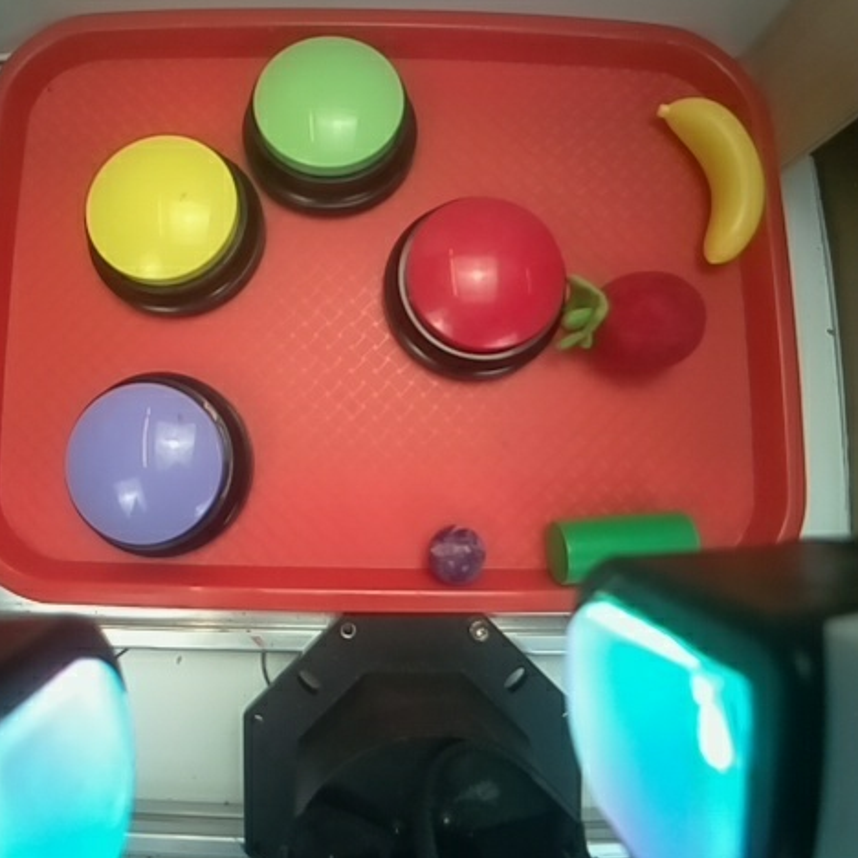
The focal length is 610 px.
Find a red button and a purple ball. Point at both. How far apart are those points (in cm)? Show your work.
Red button: at (481, 277), depth ≈ 25.7 cm
Purple ball: at (457, 554), depth ≈ 27.2 cm
Gap in the image plane ≈ 12.1 cm
Depth gap = 27.2 - 25.7 = 1.5 cm
Total distance = √(gap in the image plane² + depth gap²) = √(12.1² + 1.5²) = 12.2 cm
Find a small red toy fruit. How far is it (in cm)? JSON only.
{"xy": [644, 323], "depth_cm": 26.0}
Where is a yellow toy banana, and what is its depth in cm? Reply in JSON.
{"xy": [725, 169], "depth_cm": 29.0}
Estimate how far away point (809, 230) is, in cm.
31.8
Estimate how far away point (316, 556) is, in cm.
28.9
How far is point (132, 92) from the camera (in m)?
0.31
